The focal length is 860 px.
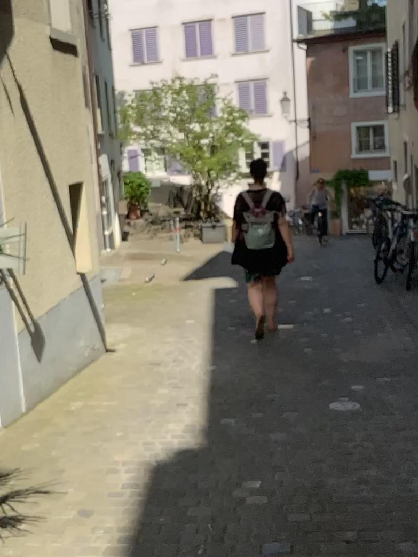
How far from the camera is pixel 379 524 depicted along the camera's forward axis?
3.56 m

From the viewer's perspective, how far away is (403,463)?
13.9 ft

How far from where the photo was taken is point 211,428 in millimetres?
5007

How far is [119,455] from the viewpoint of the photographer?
4.58 meters
